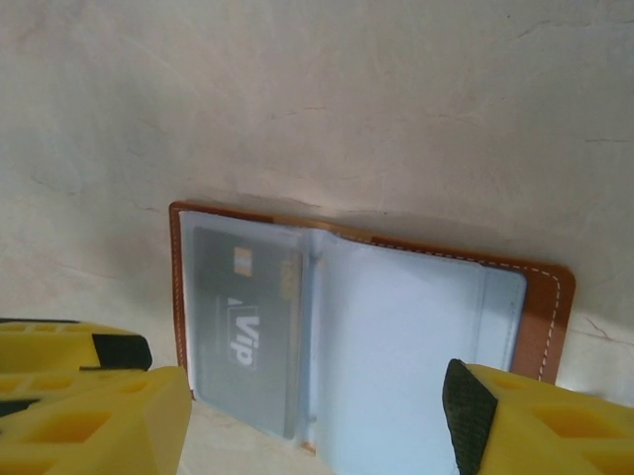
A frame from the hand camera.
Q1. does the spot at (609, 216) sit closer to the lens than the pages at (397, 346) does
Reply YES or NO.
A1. YES

